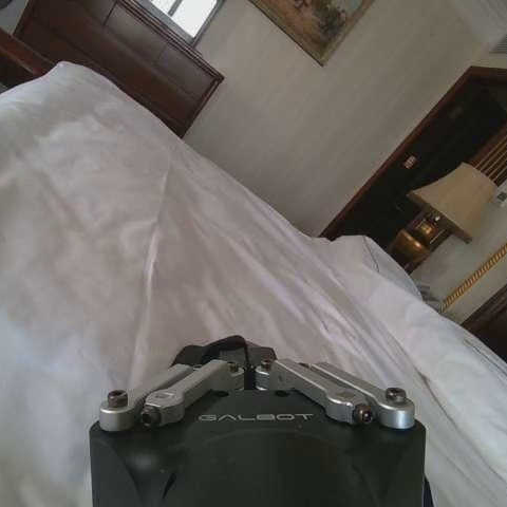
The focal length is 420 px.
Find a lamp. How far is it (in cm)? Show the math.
Position in the image: (458, 195)
Opposite edges: (439, 216), (476, 169)
Apparent span = sqrt((476 - 439)^2 + (216 - 169)^2) = 60 px
True span: about 32.4 cm
Depth = focal length * true span / apparent span = 420 * 32.4 / 60 = 226.8 cm
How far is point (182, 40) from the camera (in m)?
2.56
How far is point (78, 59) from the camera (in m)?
2.51
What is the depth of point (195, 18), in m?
2.87
